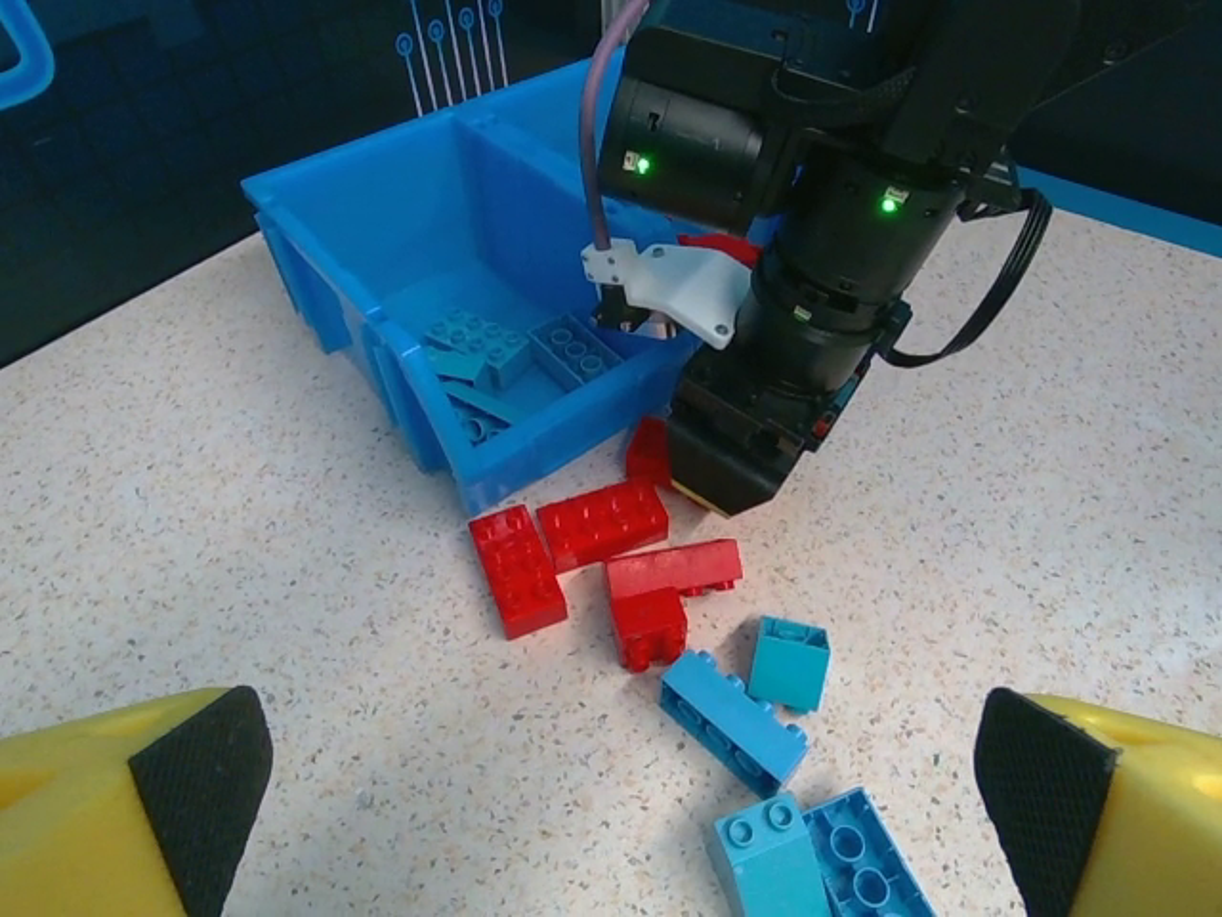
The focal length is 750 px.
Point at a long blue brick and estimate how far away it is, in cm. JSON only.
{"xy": [739, 726], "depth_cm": 30.1}
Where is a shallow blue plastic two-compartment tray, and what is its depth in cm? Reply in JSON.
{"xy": [447, 214], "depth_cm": 52.7}
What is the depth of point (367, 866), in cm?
29.9
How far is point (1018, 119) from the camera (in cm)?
20.4
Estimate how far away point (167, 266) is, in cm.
56.8
